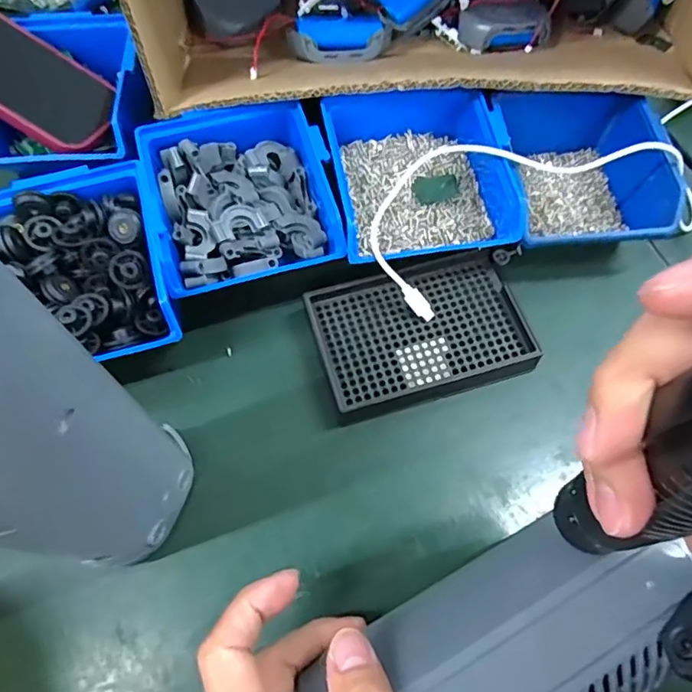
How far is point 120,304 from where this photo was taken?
0.355m

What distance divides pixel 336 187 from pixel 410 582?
0.241 meters

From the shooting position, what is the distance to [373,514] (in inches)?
12.96

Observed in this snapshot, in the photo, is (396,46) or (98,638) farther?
(396,46)

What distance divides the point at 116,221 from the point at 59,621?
0.775ft

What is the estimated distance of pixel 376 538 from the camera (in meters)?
0.322

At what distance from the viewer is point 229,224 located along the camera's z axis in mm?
384

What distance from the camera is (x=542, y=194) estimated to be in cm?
42.1

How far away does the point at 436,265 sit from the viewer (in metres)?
0.391

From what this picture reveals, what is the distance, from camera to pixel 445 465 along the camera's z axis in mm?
339

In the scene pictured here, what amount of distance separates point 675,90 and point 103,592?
492 millimetres

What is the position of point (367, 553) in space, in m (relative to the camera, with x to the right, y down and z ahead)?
(0.012, 0.119, 0.318)

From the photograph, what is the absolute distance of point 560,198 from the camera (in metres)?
0.417

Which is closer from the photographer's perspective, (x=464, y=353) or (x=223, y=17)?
(x=464, y=353)

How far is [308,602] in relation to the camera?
1.005ft

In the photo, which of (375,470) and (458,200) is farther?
(458,200)

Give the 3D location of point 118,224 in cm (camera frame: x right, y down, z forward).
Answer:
(-14.4, -7.7, 35.2)

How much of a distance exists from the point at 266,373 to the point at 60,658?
19.5 cm

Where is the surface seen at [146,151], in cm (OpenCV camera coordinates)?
(-13.5, -13.2, 37.5)

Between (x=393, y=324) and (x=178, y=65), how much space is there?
0.256 meters

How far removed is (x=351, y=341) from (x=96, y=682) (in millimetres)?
238

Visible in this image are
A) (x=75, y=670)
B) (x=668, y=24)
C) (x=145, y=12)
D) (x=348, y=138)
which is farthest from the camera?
(x=668, y=24)

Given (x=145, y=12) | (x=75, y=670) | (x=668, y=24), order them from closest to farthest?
(x=75, y=670)
(x=145, y=12)
(x=668, y=24)
